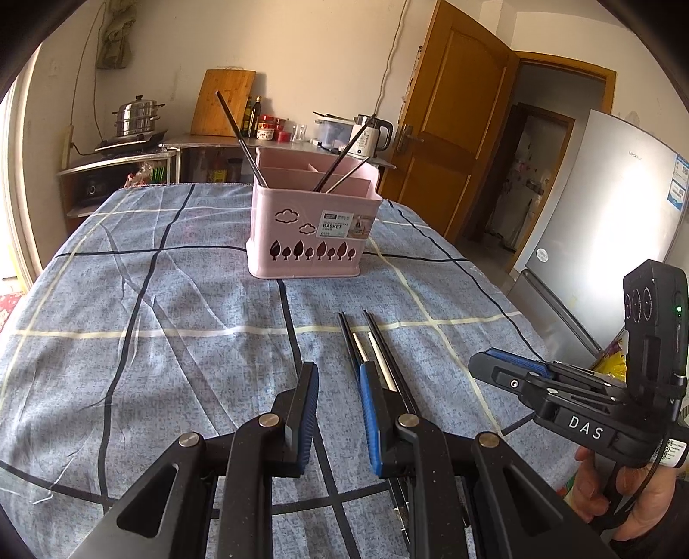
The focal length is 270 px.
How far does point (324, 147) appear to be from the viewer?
1.296 meters

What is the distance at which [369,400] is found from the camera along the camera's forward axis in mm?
91

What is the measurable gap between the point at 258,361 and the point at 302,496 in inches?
4.61

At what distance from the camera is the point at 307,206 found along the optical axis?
0.269 meters

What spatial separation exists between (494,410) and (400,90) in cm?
194.9

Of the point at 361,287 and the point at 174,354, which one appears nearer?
the point at 174,354

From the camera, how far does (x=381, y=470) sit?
6.6 cm

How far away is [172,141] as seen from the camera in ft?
3.041

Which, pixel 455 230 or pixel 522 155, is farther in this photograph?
pixel 522 155

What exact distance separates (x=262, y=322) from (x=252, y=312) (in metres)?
0.015

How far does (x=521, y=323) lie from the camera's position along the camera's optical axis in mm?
362

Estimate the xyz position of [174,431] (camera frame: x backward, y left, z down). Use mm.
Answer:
(-144, 118, 93)

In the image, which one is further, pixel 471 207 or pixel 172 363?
pixel 471 207

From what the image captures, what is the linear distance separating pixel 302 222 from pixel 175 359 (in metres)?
0.191

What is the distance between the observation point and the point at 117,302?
0.209 meters

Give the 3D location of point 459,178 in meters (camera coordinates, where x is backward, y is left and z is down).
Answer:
(-1.566, -0.823, -0.851)

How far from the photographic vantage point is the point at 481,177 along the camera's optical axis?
160.1cm

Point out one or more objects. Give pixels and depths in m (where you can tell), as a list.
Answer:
- kettle (369, 135)
- fridge (603, 224)
- wooden door (452, 129): 1.295 m
- pink utensil basket (311, 234): 0.296 m
- counter (206, 142): 0.954 m
